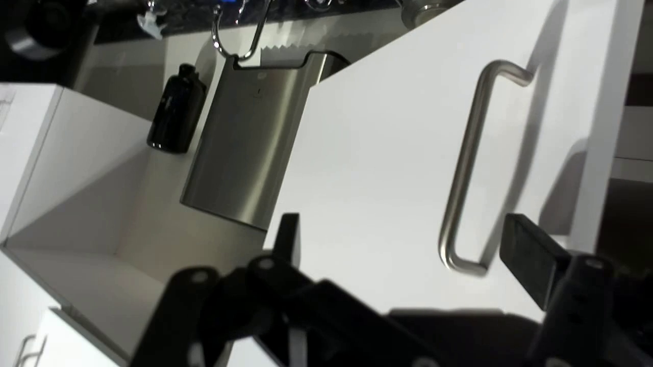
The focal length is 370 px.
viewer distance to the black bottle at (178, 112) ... 48 inches
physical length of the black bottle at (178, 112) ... 12 inches
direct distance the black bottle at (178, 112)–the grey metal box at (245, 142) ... 21 inches
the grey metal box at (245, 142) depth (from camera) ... 32 inches
